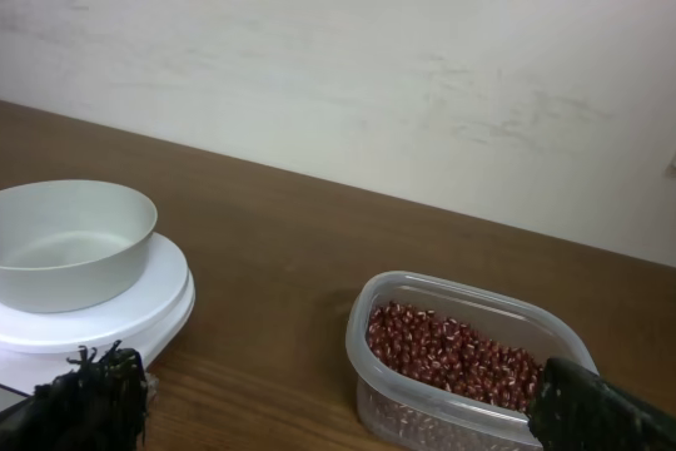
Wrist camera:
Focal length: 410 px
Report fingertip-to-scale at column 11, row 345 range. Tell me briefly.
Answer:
Estimated at 256mm.
